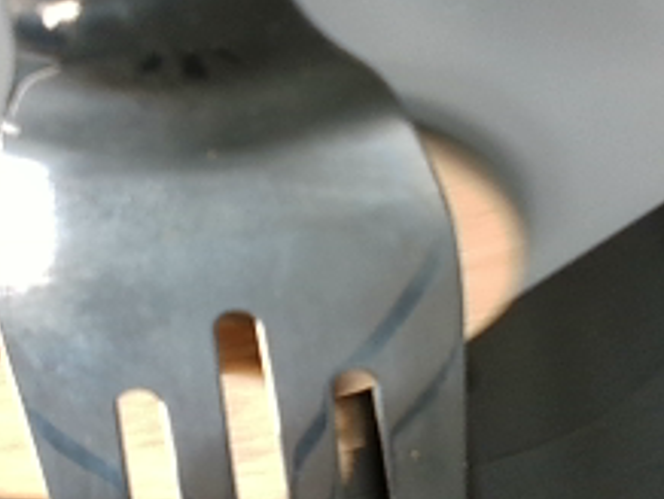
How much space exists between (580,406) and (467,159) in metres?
0.27

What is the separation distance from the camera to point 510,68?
222 mm

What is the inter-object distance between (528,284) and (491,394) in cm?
24.2

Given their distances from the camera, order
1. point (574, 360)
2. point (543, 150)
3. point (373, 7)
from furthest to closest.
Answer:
point (574, 360), point (543, 150), point (373, 7)

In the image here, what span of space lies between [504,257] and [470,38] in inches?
2.49

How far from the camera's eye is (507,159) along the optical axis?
0.25 metres

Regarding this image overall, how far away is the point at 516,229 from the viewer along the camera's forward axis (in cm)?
24.3

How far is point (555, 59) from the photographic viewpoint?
0.22 meters

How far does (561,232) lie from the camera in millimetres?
271

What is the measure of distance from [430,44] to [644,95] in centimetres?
5.6

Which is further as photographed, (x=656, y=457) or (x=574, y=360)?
(x=574, y=360)

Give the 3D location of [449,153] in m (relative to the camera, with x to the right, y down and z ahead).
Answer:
(0.029, -0.024, 0.228)

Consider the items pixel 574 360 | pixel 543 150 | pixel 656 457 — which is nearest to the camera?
pixel 543 150

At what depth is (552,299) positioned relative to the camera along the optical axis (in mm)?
502

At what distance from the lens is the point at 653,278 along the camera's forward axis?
446 mm

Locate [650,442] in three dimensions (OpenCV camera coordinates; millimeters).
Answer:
(142, 86, 418)

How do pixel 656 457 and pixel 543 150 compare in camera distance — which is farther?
pixel 656 457

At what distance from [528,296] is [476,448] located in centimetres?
8.9

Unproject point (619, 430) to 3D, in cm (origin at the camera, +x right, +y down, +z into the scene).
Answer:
(13.4, 8.4, 43.5)

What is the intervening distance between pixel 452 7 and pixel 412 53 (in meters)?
0.01

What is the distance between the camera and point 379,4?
0.683ft

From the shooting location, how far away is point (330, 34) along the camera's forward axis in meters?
0.21
